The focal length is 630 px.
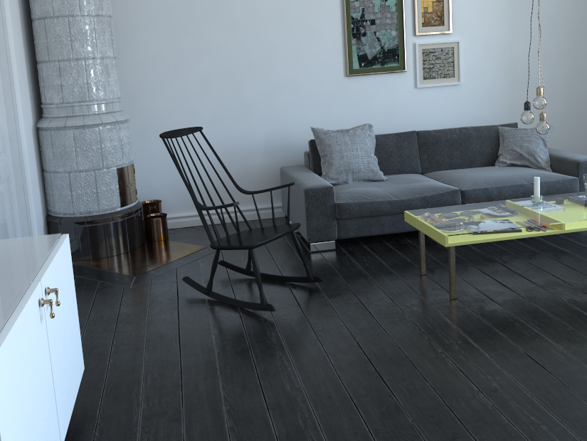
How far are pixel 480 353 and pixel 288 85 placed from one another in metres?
3.15

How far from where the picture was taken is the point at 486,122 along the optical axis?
5.88 meters

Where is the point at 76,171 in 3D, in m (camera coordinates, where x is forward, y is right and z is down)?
(4.60, -1.62, -0.36)

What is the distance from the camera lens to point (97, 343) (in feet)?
10.9

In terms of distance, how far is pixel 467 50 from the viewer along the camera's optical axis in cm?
568

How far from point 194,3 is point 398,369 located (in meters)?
3.57

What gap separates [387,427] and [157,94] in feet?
12.0

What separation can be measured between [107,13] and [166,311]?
2.37m

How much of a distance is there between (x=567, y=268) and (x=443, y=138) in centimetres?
176

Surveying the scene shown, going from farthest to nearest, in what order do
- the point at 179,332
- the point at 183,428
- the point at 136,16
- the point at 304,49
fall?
1. the point at 304,49
2. the point at 136,16
3. the point at 179,332
4. the point at 183,428

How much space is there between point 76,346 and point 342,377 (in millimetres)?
1152

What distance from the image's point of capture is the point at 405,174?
210 inches

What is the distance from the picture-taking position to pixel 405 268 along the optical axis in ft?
13.7

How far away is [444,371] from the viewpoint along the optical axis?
287 centimetres

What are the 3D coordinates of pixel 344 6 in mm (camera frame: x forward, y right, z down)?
(5346, 451, -1864)

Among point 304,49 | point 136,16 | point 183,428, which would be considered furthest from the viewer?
point 304,49

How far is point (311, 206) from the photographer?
178 inches

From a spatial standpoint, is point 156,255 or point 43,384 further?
point 156,255

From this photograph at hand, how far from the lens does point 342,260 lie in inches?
174

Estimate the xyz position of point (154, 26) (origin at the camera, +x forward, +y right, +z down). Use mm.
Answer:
(5096, -1173, -1630)

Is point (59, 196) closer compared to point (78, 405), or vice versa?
point (78, 405)

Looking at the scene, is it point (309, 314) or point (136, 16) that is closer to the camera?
point (309, 314)

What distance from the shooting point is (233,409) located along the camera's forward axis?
2.65 m
